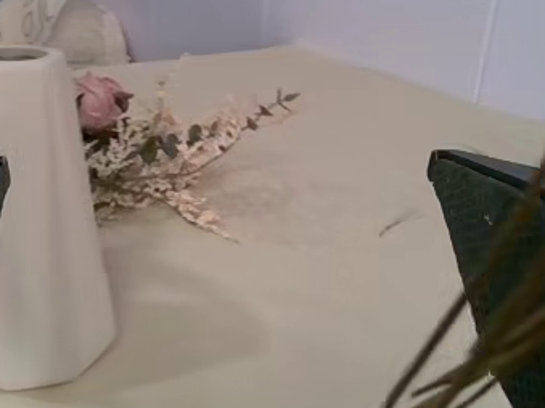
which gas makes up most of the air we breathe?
nitrogen
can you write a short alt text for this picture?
A gripper's view of a pale tabletop with a white vase and some flowers lying behind it.
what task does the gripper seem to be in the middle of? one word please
arranging
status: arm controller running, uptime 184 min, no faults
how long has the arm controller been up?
The arm controller has been up for 184 minutes.
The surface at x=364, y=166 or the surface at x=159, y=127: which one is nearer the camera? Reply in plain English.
Of the surface at x=364, y=166 and the surface at x=159, y=127, nearest the camera position is the surface at x=159, y=127.
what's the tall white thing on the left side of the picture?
a white faceted vase
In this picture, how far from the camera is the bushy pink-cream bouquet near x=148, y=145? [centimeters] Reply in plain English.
The image puts the bushy pink-cream bouquet near x=148, y=145 at a depth of 43.3 cm.
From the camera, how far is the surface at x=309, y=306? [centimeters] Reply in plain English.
From the viewpoint of this photo, the surface at x=309, y=306 is 37.3 cm away.
